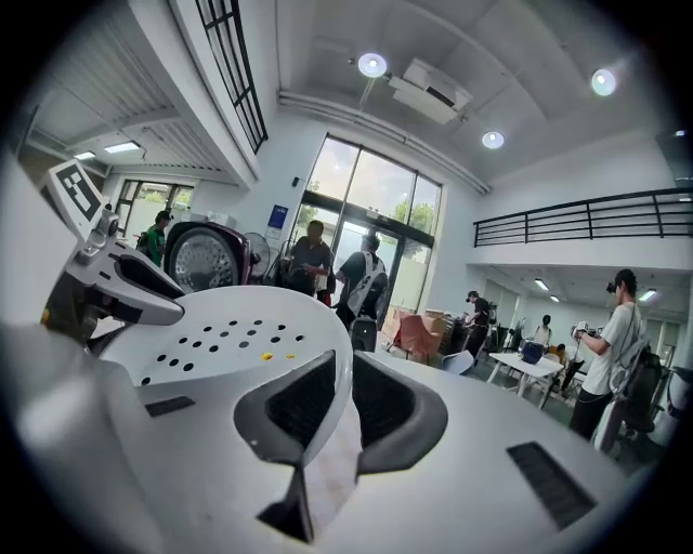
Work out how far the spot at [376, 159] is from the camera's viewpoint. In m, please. About 3.665 m.
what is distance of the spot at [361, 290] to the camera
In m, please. Roughly 1.419 m from the viewpoint.
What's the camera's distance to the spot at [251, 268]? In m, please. 2.322 m or so.
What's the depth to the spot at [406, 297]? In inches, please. I'd say 158.1 in.
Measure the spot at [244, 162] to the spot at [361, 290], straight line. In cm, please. roughly 283.9 cm
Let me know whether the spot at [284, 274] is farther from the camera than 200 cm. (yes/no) Yes
